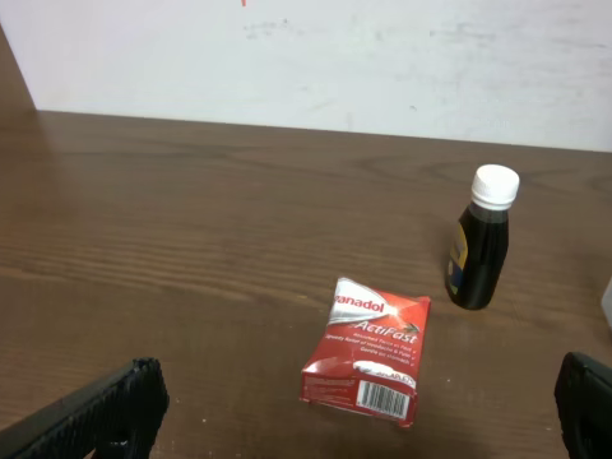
Were the wrist camera rolled upside down about its lens axis, would the bottle at <482, 231> show up to the left or right of the red Panadol packet at <361, 371>? Answer: left
If a robot sorting these two by position mixed up its rule and ordered them right-to-left instead of left-to-right, which comes first, the bottle at <482, 231> or the red Panadol packet at <361, 371>? Answer: the bottle
If a horizontal line swept up the image from its bottom edge, which would it touch first, the red Panadol packet at <361, 371> or the bottle at <482, 231>? Answer: the red Panadol packet
